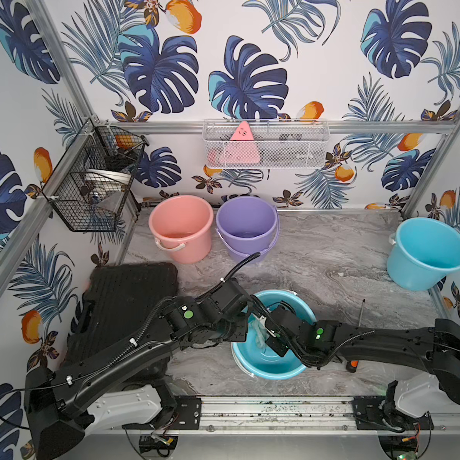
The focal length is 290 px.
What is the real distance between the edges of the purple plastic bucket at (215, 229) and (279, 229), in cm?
21.2
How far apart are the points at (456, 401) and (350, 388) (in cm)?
37.0
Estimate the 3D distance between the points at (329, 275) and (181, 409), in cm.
63.5
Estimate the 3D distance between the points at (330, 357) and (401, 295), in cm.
56.6
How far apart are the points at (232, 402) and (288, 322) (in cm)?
34.5
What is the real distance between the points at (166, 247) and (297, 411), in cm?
63.8
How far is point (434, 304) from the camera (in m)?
0.985
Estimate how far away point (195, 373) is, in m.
0.827
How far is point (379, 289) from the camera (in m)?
1.008
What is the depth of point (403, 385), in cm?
64.3
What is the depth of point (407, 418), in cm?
64.5
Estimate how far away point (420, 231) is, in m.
0.932
